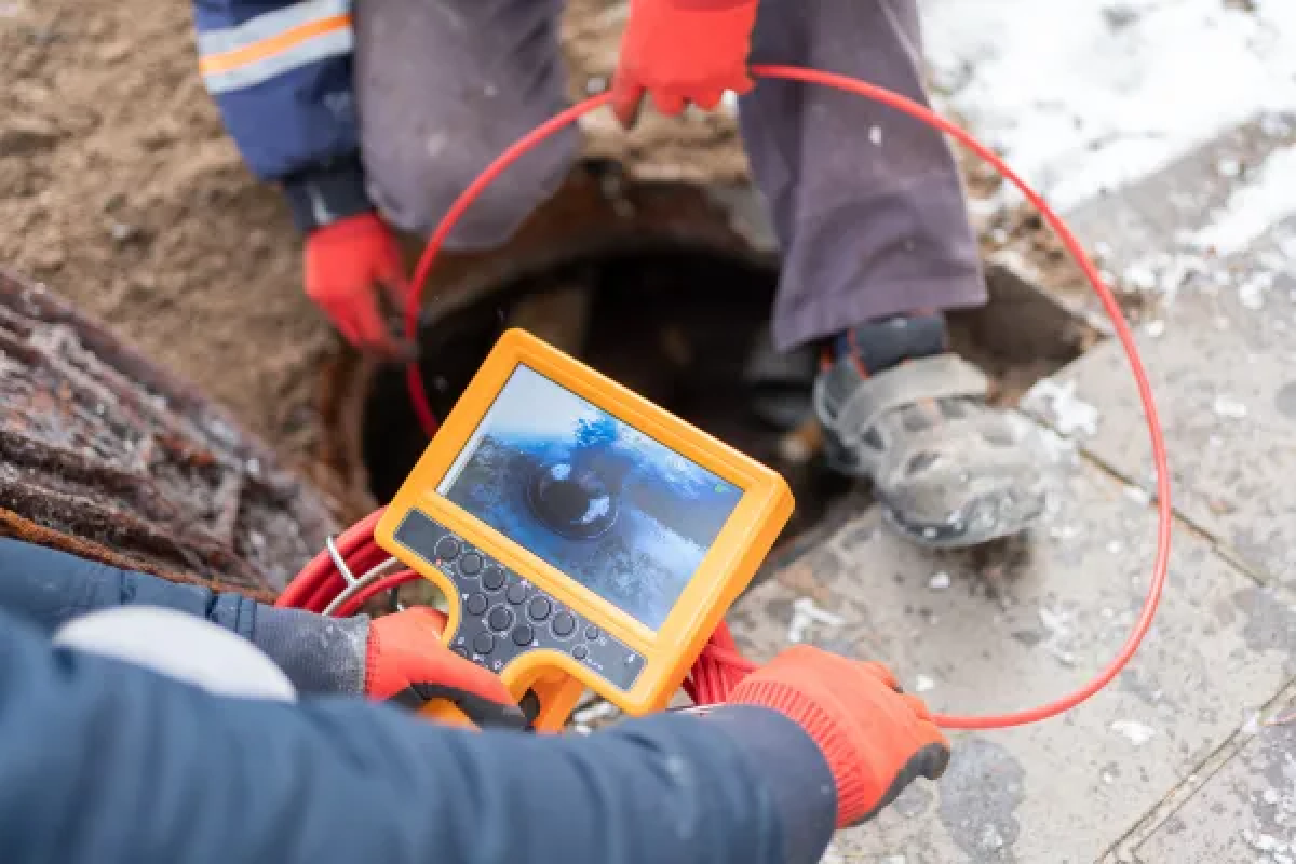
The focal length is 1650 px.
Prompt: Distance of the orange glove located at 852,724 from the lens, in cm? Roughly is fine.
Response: 95 cm.

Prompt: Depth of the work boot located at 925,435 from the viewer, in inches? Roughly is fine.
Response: 50 in.

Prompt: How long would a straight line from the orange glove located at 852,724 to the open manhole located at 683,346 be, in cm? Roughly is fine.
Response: 105 cm.

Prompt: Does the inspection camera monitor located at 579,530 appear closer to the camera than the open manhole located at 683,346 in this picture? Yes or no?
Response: Yes.

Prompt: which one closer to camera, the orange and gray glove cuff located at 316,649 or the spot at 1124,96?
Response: The orange and gray glove cuff located at 316,649.

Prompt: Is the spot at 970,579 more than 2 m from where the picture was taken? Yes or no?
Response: No.

